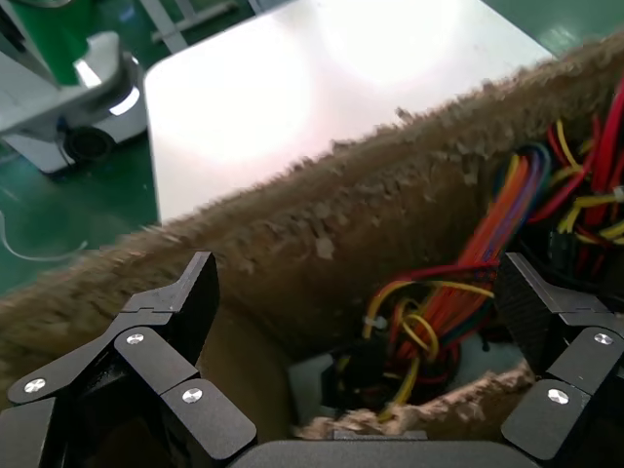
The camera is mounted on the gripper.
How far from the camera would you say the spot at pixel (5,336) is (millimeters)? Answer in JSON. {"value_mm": 179}
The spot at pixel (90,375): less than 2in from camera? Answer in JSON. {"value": false}
